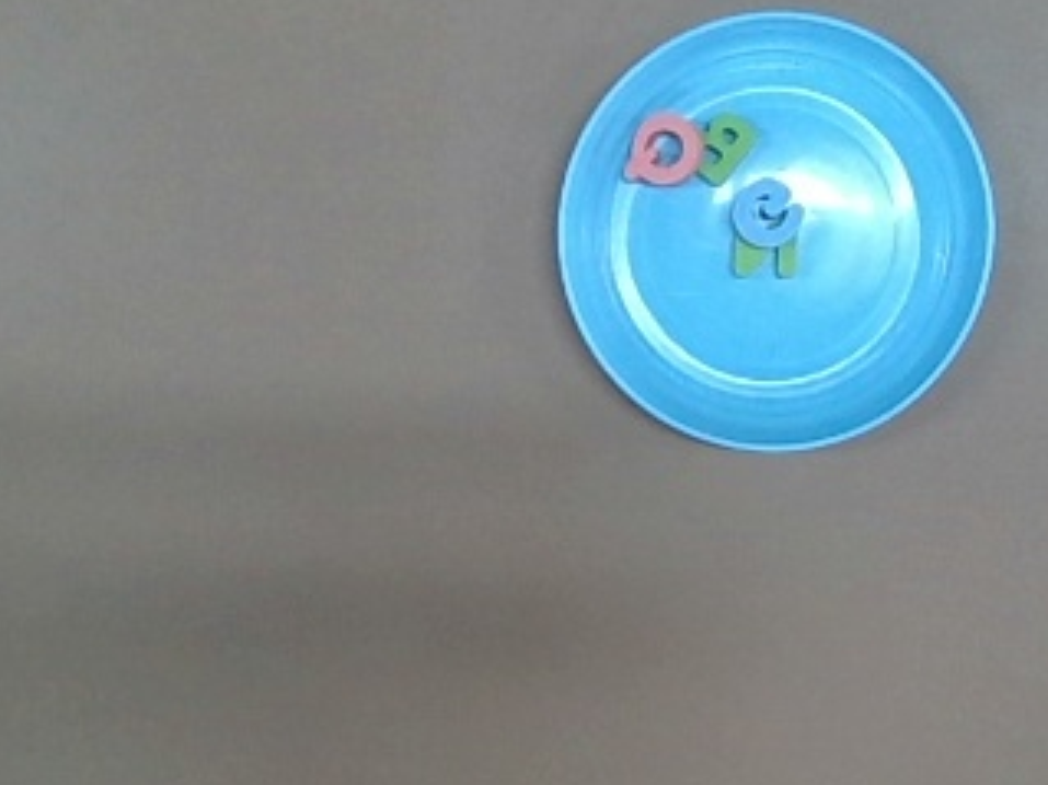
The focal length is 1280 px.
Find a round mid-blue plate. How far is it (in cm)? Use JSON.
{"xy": [776, 192], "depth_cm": 58.8}
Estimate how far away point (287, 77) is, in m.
0.60
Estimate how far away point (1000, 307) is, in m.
0.60
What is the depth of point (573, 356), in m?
0.61
